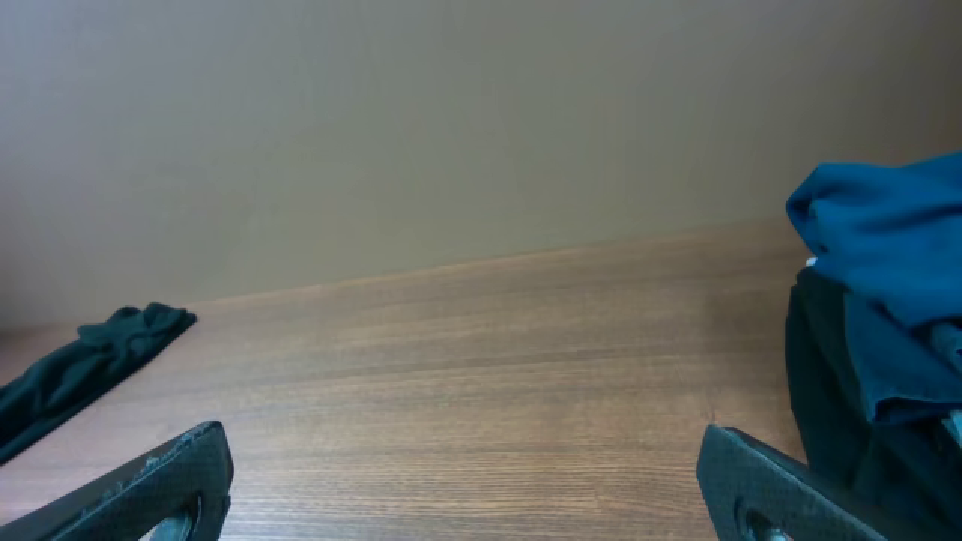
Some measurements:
Input: I want to know how far the fabric seen at [874, 215] is from the camera. (in centimeters) Reply in plain English.
Output: It's about 28.5 centimeters away.
Input: Which way is the fabric seen at [874, 215] from the gripper, left or right? Reply in plain English.
Output: Right, I think.
